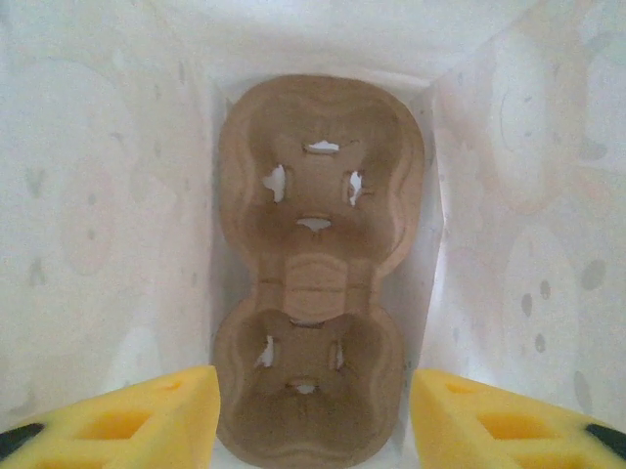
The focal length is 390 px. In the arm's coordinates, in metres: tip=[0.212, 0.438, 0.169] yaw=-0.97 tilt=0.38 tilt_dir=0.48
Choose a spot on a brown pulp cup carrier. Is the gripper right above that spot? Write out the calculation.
Brown pulp cup carrier: pixel (313, 283)
Spot straight below the gripper: (305, 287)
Offset right in the image ≈ 0.004 m
Offset up in the image ≈ 0.002 m
Image right, in the arm's axes = (cos(yaw), sin(yaw)) = (cos(-0.97), sin(-0.97)) = (0.565, -0.825)
Image up, in the arm's axes = (-sin(yaw), cos(yaw)) = (0.825, 0.565)
Move = offset right × image right + offset up × image up = 0.004 × (0.565, -0.825) + 0.002 × (0.825, 0.565) = (0.004, -0.002) m
New position = tip + move = (0.212, 0.438) + (0.004, -0.002) = (0.216, 0.436) m
Distance to move = √(0.004² + (-0.002)²) = 0.004 m
Lined up (within 0.02 m)? 0.004 < 0.02, so yes
